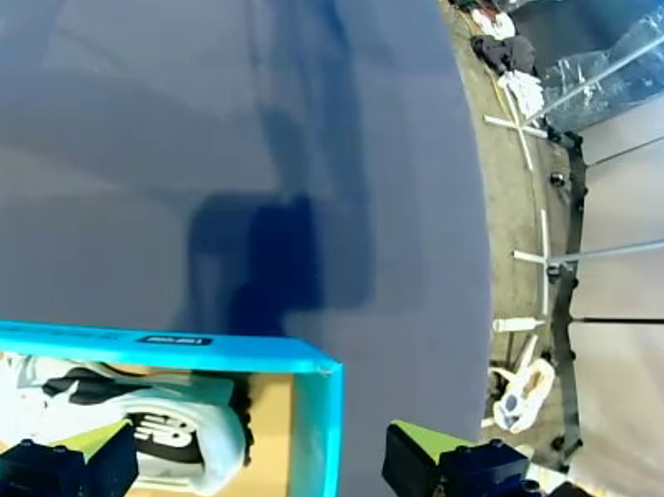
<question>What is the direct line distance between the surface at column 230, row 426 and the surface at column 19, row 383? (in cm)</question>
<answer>19.6 centimeters</answer>
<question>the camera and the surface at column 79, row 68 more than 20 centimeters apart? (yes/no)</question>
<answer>yes</answer>
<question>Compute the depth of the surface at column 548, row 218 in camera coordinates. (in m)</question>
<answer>1.452 meters</answer>
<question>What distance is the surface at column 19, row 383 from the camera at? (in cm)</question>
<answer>19.5 centimeters</answer>
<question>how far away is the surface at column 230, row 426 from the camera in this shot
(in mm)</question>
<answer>231 millimeters</answer>
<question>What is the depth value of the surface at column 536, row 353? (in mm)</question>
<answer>1316 millimeters</answer>
